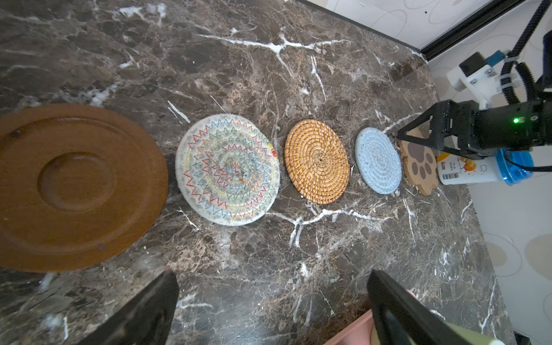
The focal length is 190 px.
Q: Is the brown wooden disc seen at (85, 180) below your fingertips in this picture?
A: no
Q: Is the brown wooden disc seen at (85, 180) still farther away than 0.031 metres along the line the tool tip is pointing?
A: yes
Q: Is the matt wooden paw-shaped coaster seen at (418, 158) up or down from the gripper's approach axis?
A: down
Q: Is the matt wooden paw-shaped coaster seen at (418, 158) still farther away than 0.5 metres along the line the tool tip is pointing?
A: no
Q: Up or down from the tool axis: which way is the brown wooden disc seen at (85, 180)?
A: up
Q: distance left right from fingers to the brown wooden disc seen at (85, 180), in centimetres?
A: 13.4 to the left
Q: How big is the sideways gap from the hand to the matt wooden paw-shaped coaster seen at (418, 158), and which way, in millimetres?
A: 286 to the right
